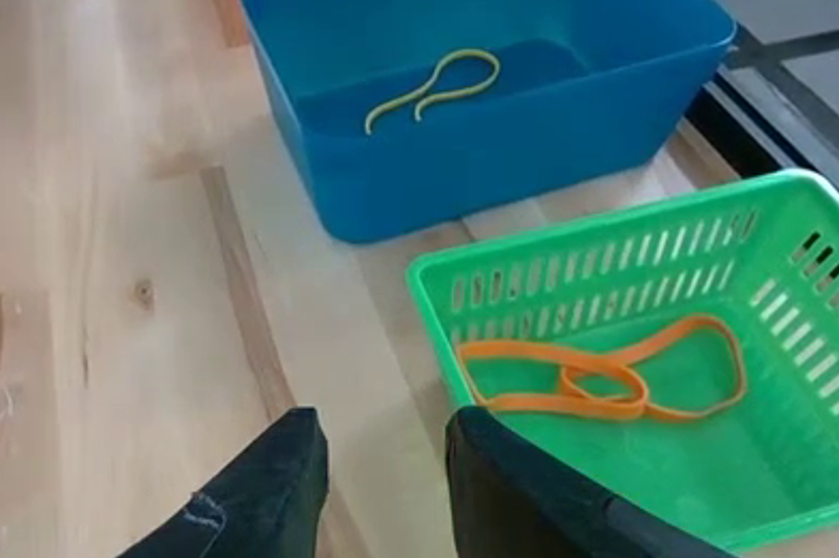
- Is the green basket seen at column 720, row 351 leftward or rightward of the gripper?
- Right
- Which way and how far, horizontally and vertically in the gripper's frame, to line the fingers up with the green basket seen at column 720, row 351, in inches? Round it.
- 5in to the right, 2in down
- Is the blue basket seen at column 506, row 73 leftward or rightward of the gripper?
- Right
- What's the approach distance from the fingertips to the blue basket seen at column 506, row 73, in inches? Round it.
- About 12in
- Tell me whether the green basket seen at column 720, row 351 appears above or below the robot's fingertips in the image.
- Above
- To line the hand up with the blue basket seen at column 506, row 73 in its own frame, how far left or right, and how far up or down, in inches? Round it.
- 3in to the right, 2in up
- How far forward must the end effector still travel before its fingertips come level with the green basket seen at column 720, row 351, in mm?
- About 146mm
